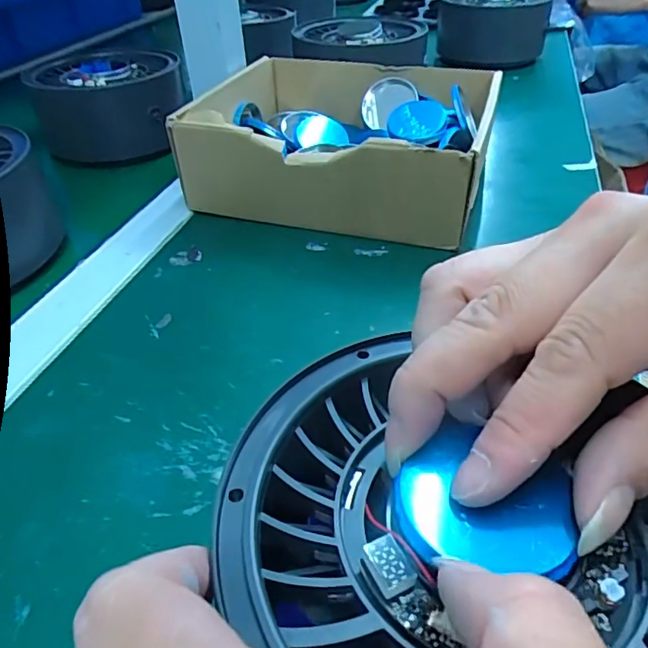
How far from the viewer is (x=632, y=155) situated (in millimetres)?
1114

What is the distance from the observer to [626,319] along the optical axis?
124mm

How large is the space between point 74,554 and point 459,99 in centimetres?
38.7

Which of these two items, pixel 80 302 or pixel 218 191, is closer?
pixel 80 302

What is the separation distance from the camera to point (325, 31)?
58.5 cm

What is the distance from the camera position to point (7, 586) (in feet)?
0.639

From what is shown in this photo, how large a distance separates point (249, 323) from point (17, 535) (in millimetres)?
148

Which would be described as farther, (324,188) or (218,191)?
(218,191)

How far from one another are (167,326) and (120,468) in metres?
0.095

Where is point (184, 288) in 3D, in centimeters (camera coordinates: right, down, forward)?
(-8.7, -2.2, 33.2)

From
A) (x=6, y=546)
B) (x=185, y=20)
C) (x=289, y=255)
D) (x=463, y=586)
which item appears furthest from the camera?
(x=185, y=20)

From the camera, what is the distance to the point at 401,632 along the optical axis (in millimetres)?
117

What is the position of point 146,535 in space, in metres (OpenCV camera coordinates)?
(-0.070, 0.083, 0.208)

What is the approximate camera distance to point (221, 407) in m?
0.256

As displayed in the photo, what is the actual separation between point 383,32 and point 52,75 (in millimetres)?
329

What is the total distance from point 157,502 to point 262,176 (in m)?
0.226

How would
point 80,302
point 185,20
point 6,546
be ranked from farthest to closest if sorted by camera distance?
point 185,20 > point 80,302 > point 6,546

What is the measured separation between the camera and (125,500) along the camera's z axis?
220 millimetres

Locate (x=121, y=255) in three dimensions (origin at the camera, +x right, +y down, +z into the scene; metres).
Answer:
(-0.137, -0.047, 0.359)

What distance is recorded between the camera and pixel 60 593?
7.57 inches

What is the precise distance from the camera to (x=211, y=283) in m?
0.336

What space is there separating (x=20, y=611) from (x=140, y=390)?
0.346 ft

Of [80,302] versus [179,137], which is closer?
[80,302]
